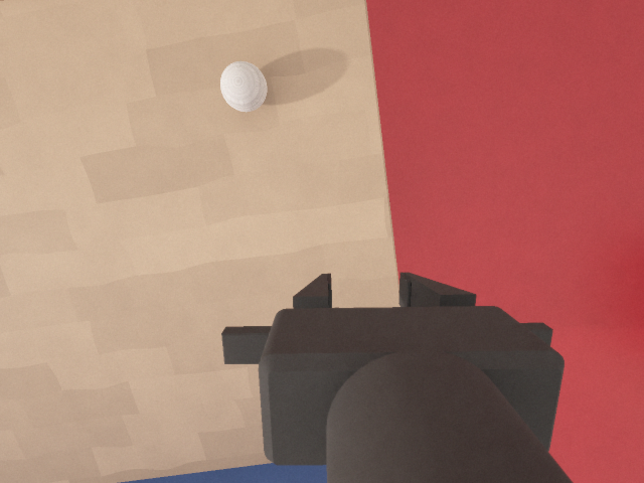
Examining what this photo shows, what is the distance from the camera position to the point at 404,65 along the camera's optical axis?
34.73 inches

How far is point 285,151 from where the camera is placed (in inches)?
11.92

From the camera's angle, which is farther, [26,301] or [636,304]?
[636,304]

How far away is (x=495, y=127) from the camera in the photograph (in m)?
0.92

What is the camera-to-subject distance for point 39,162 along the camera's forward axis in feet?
1.01

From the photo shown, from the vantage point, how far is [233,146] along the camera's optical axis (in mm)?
302

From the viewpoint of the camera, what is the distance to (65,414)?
37.8 centimetres

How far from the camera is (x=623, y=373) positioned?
111.2 centimetres

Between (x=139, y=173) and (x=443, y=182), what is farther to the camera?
(x=443, y=182)

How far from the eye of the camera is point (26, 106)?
0.968 feet

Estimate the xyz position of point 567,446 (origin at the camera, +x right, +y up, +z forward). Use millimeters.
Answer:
(946, -790, 1189)

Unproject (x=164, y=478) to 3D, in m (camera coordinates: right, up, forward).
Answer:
(-0.203, -0.305, 0.397)

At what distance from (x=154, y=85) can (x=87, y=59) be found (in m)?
0.06

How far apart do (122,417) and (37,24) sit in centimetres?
42.4

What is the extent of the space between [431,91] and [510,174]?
35.5cm

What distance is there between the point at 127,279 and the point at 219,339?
12.0cm

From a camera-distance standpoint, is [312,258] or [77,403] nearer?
[312,258]

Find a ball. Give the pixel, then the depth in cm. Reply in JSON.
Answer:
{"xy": [244, 86], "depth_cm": 25.3}
